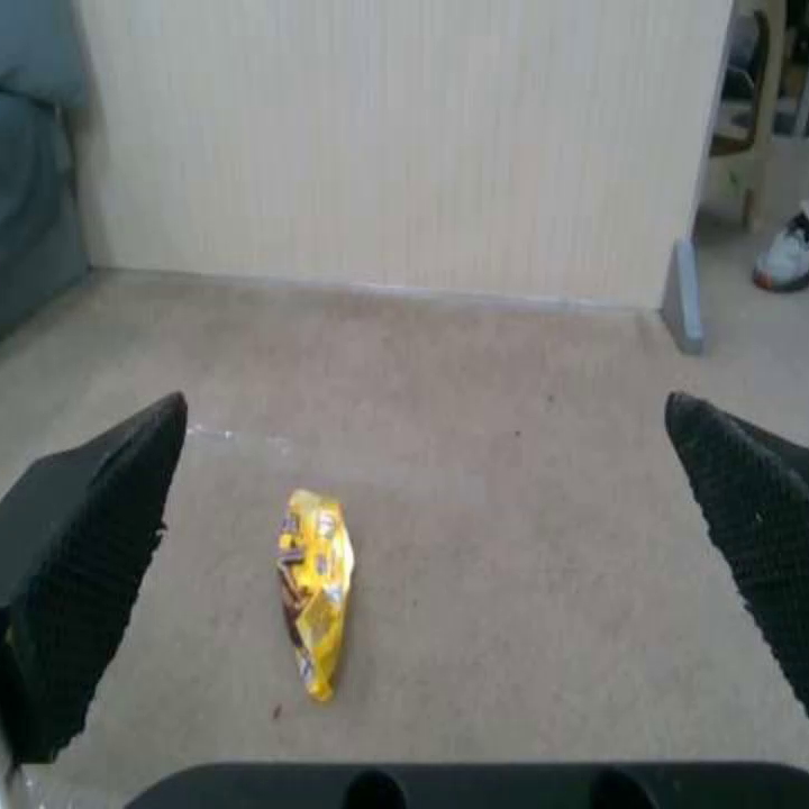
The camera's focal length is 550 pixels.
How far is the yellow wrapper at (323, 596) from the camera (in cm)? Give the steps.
Real span ≈ 6.6 cm
Edge pixels: (281, 592), (347, 599)
Apparent span = √((347 − 281)² + (599 − 592)²) = 66 px
Depth = focal length × real span / apparent span = 550 × 6.6 / 66 = 55.0 cm
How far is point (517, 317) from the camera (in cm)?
102.4
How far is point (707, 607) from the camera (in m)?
0.536
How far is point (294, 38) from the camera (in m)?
0.965
